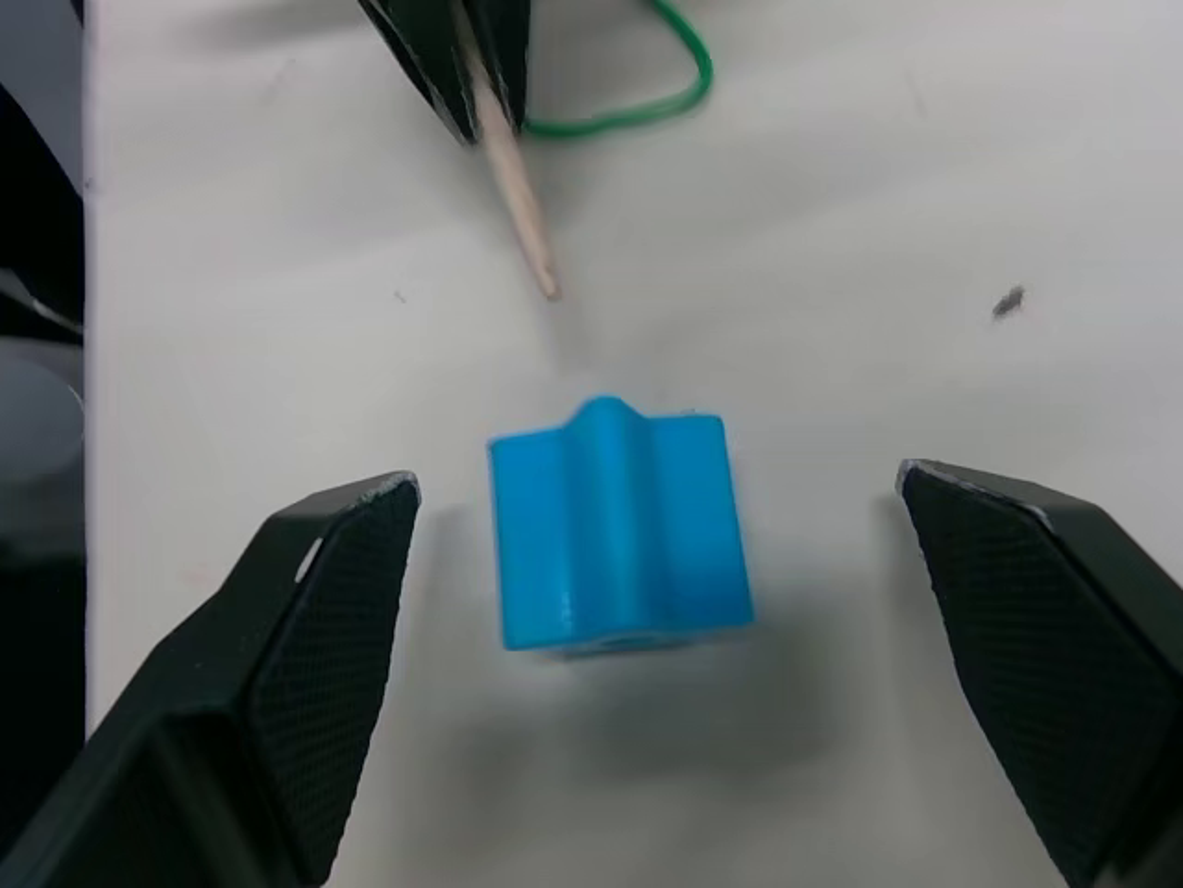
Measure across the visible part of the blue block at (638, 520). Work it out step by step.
Physical size ~ 3.2 cm
Edge pixels: (497, 531), (737, 513)
Size in pixels = sqrt((737 - 497)**2 + (531 - 513)**2) = 241 px
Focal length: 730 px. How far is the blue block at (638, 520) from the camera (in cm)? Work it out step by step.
Distance from the camera = focal length * physical size / size in pixels = 730 * 3.2 / 241 = 9.7 cm
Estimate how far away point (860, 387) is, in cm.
12.3
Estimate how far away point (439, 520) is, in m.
0.118
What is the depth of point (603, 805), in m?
0.099
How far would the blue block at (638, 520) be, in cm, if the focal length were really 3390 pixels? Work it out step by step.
Distance from the camera = focal length * physical size / size in pixels = 3390 * 3.2 / 241 = 45.0 cm
